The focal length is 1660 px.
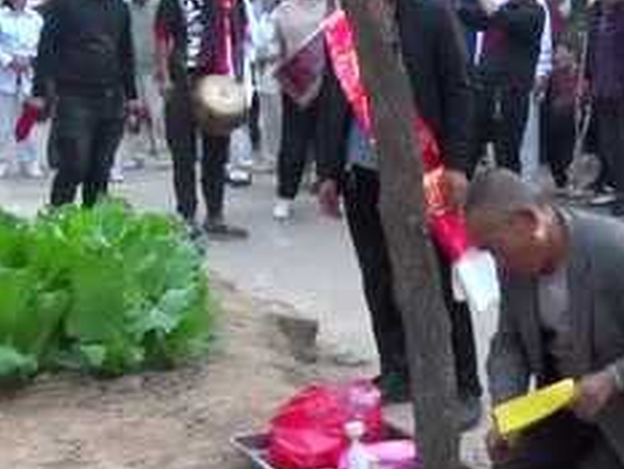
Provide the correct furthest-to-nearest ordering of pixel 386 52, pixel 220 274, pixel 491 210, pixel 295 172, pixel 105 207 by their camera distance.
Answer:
pixel 295 172, pixel 220 274, pixel 105 207, pixel 491 210, pixel 386 52

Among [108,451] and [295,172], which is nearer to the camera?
[108,451]

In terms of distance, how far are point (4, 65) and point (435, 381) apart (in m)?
11.3

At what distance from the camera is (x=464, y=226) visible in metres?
5.04

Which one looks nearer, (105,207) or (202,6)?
(105,207)

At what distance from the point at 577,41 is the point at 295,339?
6.54 m

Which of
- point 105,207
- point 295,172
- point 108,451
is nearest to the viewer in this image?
point 108,451

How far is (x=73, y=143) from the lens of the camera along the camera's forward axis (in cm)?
959

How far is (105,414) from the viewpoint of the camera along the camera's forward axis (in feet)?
19.6

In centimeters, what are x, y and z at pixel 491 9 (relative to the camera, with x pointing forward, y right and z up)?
(1142, 123, 155)

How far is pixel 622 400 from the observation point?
15.8 feet

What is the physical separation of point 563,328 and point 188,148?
565cm

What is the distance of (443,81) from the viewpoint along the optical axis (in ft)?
19.7

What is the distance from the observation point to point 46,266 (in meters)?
6.34

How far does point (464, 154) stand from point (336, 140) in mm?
483

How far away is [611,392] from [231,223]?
254 inches

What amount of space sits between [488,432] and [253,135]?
8.99 m

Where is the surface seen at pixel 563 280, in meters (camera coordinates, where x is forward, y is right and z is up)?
(4.86, 0.74, -0.13)

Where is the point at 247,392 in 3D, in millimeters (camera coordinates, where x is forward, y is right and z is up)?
(6111, -233, -577)

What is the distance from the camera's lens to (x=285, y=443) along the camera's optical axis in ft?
16.8

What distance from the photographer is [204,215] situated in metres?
10.8

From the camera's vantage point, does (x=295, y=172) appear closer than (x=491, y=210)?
No

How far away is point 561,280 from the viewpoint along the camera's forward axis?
16.0 ft
